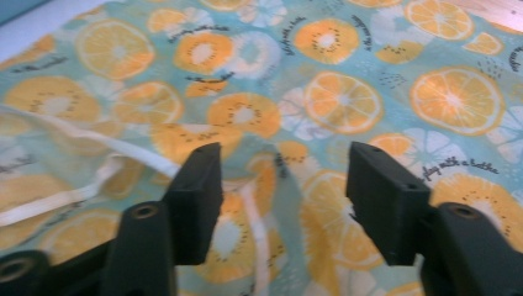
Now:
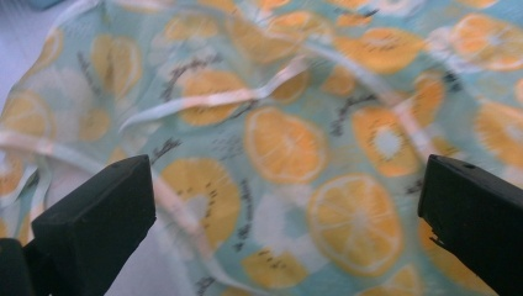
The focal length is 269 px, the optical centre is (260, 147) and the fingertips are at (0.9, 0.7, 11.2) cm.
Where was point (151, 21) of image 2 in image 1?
out of view
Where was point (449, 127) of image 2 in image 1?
[281, 219]
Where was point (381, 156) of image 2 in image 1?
[217, 255]
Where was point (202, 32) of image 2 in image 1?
[10, 130]
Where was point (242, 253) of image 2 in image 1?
out of view
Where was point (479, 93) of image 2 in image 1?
[318, 168]
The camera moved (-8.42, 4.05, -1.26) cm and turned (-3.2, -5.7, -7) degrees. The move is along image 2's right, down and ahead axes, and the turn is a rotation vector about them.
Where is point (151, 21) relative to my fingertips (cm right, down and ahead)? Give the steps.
Same point in image 1: out of view, so can't triangulate
Depth ≈ 17.7 cm
Right of the camera ≈ -7.3 cm
Down from the camera ≈ -8.4 cm
Offset = (right, down, depth) - fingertips = (-7.3, -8.4, 17.7) - (0.9, 0.7, 11.2) = (-8.2, -9.1, 6.5) cm
Between the fingers? no
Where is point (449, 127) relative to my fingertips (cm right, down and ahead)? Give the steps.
Same point in image 1: (281, 219)
Lens distortion: small
Without the rotation = (281, 219) rotated by (3.2, 5.7, 7) degrees = (300, 207)
Shift in x = 300 - 449 = -149 px
Pixels from centre = 300 - 260 = 40 px
Depth = (focal length × move right - pixels from centre × move ahead) / shift = (269 × (-8.42) - 40 × (-1.26)) / (-149) = (-2264.98 - (-50.4)) / (-149) = -2214.58 / (-149) = 14.9 cm
Right of the camera = (x - centre x) × depth / focal length = (449 - 260) × 14.9 / 269 = 10.5 cm
Down from the camera = (y - centre y) × depth / focal length = (127 - 147) × 14.9 / 269 = -1.1 cm
Offset = (right, down, depth) - fingertips = (10.5, -1.1, 14.9) - (0.9, 0.7, 11.2) = (9.6, -1.8, 3.7) cm
Between the fingers? no
